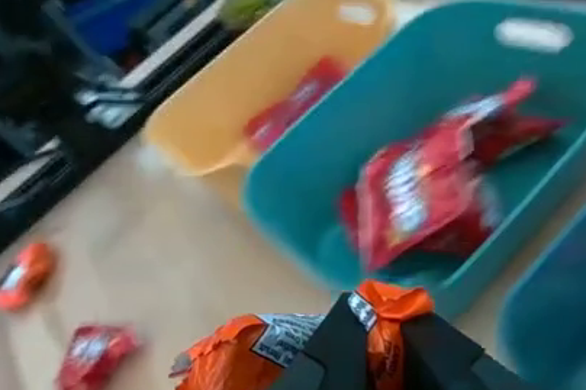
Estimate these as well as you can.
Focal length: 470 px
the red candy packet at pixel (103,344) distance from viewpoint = 342 millimeters
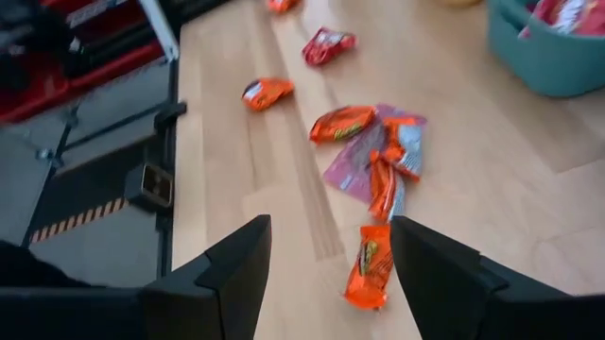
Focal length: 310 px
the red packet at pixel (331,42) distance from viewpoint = 407 millimeters
